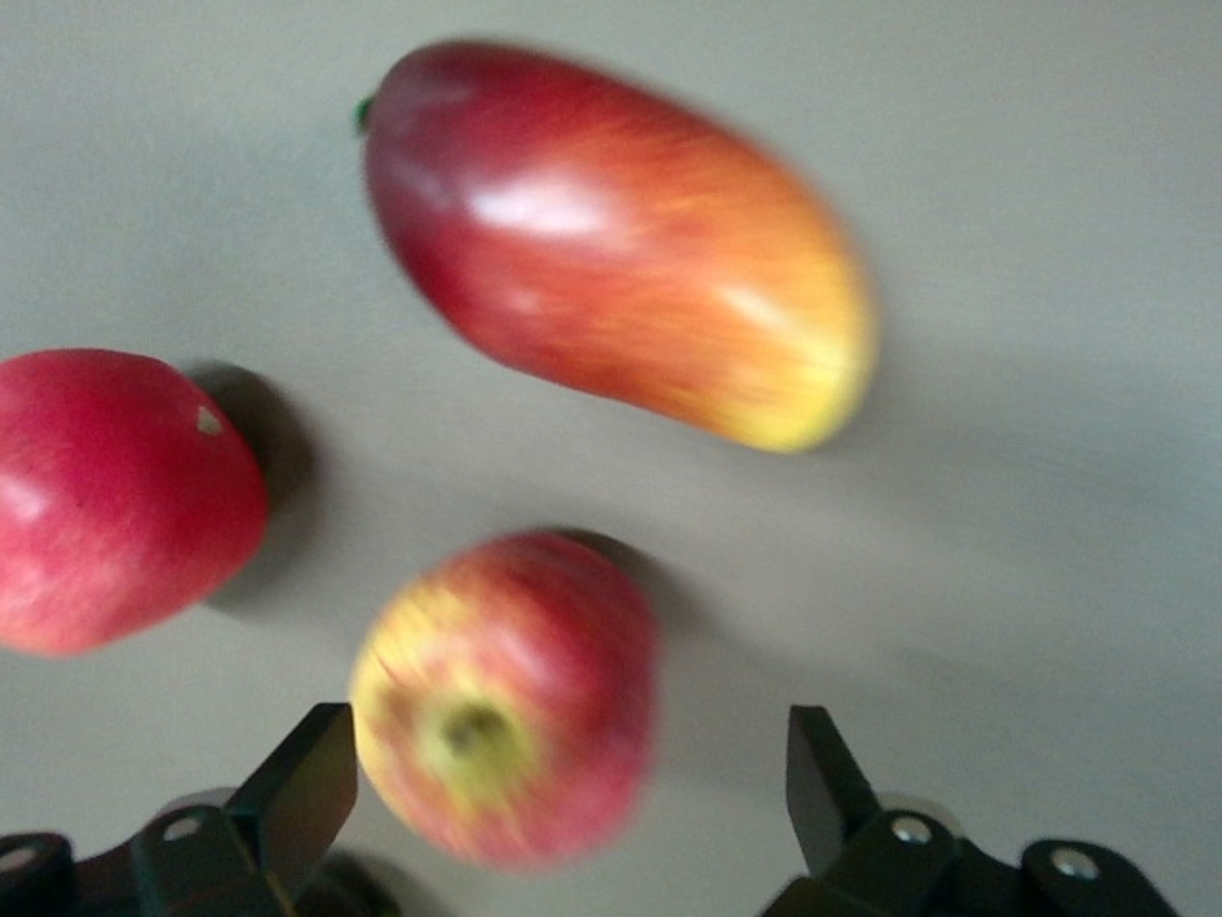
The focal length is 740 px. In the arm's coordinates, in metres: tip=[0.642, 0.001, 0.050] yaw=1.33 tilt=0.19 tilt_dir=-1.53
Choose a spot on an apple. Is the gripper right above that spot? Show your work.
Apple: pixel (506, 700)
Where the gripper would land: (570, 746)
Gap right in the picture ≈ -0.011 m
Gap up in the picture ≈ 0.015 m
Picture right, in the arm's axes = (cos(yaw), sin(yaw)) = (cos(1.33), sin(1.33)) = (0.238, 0.971)
Picture up, in the arm's axes = (-sin(yaw), cos(yaw)) = (-0.971, 0.238)
Move = gap right · picture right + gap up · picture up = -0.011 · (0.238, 0.971) + 0.015 · (-0.971, 0.238) = (-0.017, -0.007) m
Target = tip + move = (0.642, 0.001) + (-0.017, -0.007) = (0.625, -0.006) m
Length of the move = √((-0.017)² + (-0.007)²) = 0.018 m
Lined up (within 0.02 m)? 0.018 < 0.02, so yes
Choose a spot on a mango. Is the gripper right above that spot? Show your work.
Mango: pixel (615, 237)
Where the gripper would land: (570, 746)
Gap right in the picture ≈ 0.013 m
Gap up in the picture ≈ 0.107 m
Picture right, in the arm's axes = (cos(yaw), sin(yaw)) = (cos(1.33), sin(1.33)) = (0.238, 0.971)
Picture up, in the arm's axes = (-sin(yaw), cos(yaw)) = (-0.971, 0.238)
Move = gap right · picture right + gap up · picture up = 0.013 · (0.238, 0.971) + 0.107 · (-0.971, 0.238) = (-0.101, 0.038) m
Target = tip + move = (0.642, 0.001) + (-0.101, 0.038) = (0.541, 0.039) m
Length of the move = √((-0.101)² + 0.038²) = 0.108 m
Lined up (within 0.02 m)? 0.108 ≥ 0.02, so no
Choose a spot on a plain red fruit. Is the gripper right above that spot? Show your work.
Plain red fruit: pixel (109, 495)
Where the gripper would land: (570, 746)
Gap right in the picture ≈ -0.105 m
Gap up in the picture ≈ 0.055 m
Picture right, in the arm's axes = (cos(yaw), sin(yaw)) = (cos(1.33), sin(1.33)) = (0.238, 0.971)
Picture up, in the arm's axes = (-sin(yaw), cos(yaw)) = (-0.971, 0.238)
Move = gap right · picture right + gap up · picture up = -0.105 · (0.238, 0.971) + 0.055 · (-0.971, 0.238) = (-0.078, -0.089) m
Target = tip + move = (0.642, 0.001) + (-0.078, -0.089) = (0.564, -0.088) m
Length of the move = √((-0.078)² + (-0.089)²) = 0.118 m
Lined up (within 0.02 m)? 0.118 ≥ 0.02, so no
